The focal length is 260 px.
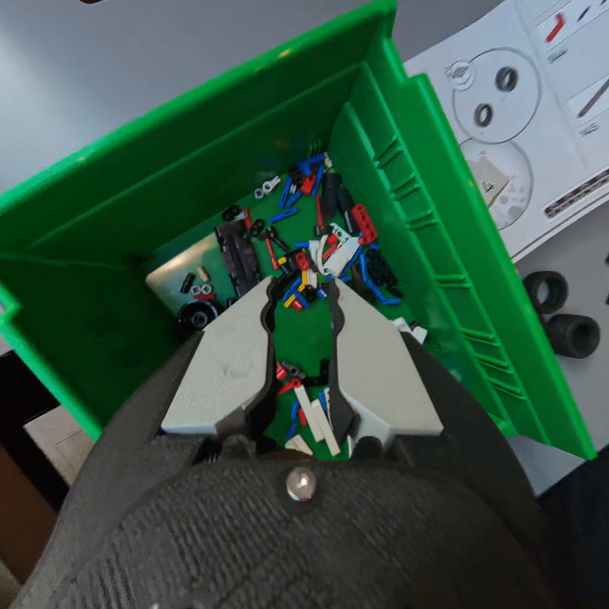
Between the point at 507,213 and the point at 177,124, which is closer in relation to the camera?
the point at 177,124

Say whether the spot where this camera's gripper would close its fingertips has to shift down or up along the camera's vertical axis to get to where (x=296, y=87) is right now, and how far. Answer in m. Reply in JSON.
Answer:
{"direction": "up", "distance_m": 0.093}

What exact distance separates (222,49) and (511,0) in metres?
0.239

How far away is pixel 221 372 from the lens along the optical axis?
0.078 m

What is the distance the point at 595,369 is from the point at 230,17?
49.0 cm

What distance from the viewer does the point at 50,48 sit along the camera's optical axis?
0.577 feet

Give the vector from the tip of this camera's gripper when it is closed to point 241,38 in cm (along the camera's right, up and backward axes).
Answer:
(-4.8, 18.8, -4.3)

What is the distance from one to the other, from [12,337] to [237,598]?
122mm

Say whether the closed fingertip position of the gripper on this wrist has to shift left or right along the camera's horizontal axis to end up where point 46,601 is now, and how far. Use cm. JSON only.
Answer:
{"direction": "left", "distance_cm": 4.0}

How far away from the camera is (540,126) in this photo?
22.5cm

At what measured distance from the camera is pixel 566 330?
25.0 centimetres

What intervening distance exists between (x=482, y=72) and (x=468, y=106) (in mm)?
29

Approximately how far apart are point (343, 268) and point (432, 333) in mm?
99

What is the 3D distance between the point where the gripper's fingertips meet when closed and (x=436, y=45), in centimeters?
24.3

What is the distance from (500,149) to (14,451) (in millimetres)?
437

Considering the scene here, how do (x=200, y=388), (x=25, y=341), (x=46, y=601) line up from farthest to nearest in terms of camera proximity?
(x=25, y=341) → (x=200, y=388) → (x=46, y=601)

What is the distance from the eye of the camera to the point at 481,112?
0.223 m

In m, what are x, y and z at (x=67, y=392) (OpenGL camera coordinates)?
(-0.097, -0.036, -0.104)

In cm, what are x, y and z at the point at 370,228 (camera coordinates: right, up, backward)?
(5.5, 6.3, -21.2)

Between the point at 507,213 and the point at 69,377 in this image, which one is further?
the point at 507,213

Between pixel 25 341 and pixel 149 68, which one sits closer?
pixel 25 341

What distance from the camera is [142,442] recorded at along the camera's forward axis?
0.197ft

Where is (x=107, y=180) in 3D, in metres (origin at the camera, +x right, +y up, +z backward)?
(-0.086, 0.054, -0.112)

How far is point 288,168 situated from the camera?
0.201m

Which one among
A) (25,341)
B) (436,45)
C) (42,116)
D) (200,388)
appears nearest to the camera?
(200,388)

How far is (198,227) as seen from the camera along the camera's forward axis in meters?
0.199

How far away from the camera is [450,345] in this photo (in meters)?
0.212
